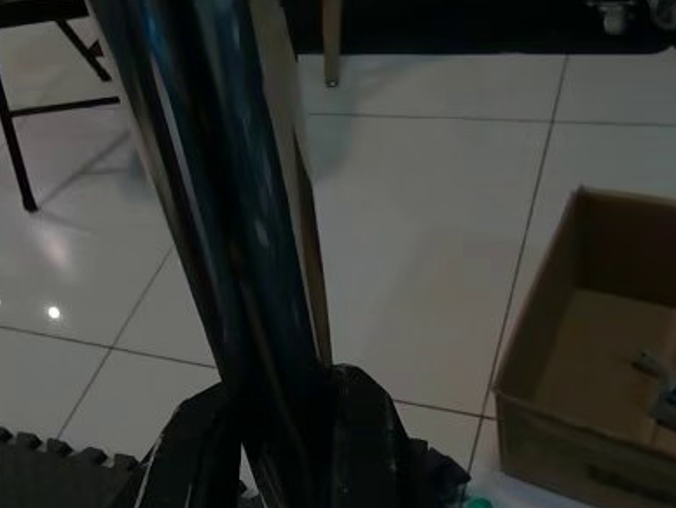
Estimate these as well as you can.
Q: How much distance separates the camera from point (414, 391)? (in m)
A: 0.918 meters.
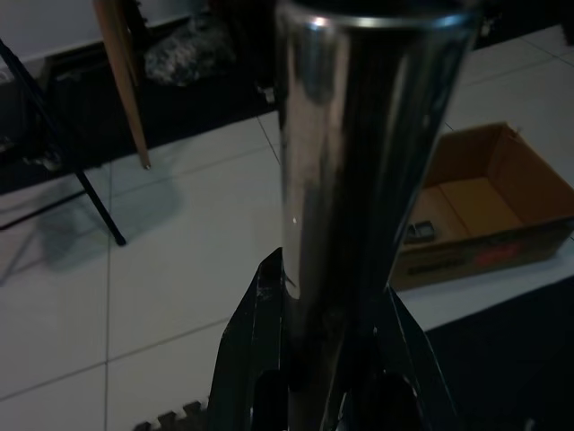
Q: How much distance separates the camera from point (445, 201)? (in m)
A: 1.013 meters.
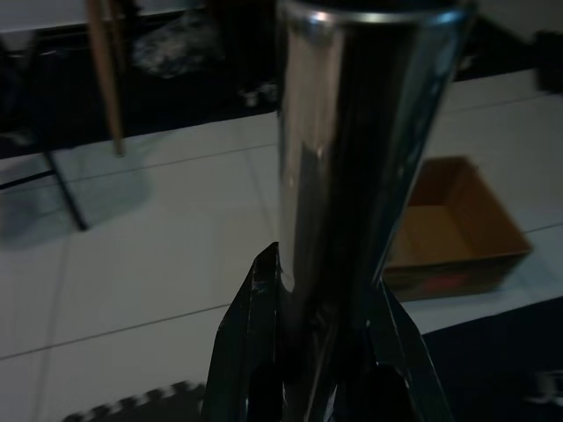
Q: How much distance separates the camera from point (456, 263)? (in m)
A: 0.776 meters.
